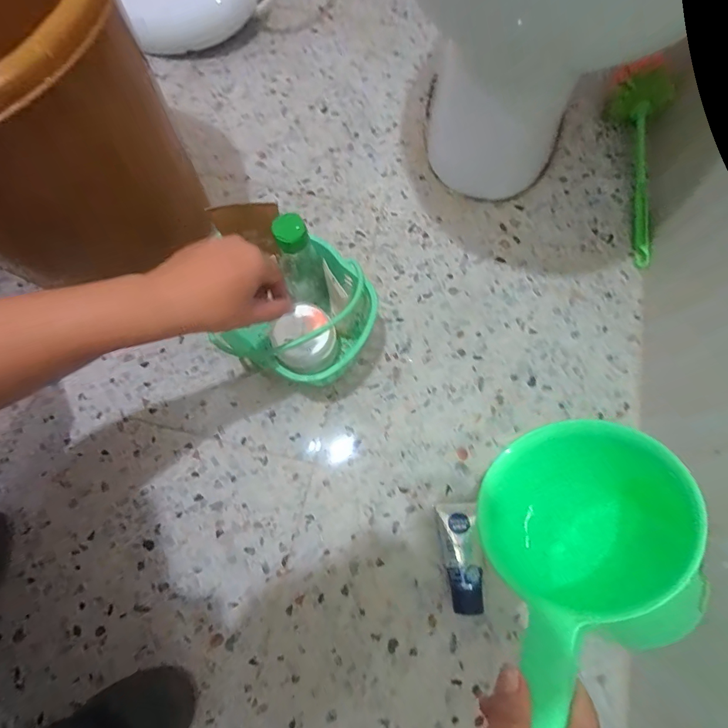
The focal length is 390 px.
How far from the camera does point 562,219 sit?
0.600m

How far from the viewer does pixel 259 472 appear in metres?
0.505

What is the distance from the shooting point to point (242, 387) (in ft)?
1.742

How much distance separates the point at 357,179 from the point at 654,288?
1.526 feet

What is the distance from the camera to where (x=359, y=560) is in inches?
18.68

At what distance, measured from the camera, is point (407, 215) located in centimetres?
61.0

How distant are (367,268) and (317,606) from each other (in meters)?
0.450

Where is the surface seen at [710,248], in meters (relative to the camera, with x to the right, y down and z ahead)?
(0.430, -0.143, 0.486)

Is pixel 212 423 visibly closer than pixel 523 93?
Yes

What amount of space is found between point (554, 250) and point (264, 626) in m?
0.633

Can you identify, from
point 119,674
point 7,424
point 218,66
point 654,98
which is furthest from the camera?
point 218,66

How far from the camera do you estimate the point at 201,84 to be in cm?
69.3

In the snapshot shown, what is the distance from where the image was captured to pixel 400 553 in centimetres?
47.4

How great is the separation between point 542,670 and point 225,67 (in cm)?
91.0

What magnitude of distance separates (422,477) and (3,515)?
51.8 cm

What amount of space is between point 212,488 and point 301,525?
124mm

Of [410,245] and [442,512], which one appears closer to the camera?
[442,512]

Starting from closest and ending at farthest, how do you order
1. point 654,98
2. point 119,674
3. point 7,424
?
point 119,674 < point 7,424 < point 654,98

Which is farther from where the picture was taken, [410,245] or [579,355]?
[410,245]

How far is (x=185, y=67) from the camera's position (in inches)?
27.52

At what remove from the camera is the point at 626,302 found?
1.836 feet

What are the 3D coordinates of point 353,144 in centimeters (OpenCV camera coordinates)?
(-1.8, -36.1, 64.5)

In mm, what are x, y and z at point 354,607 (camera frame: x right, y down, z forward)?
(-11, 286, 460)
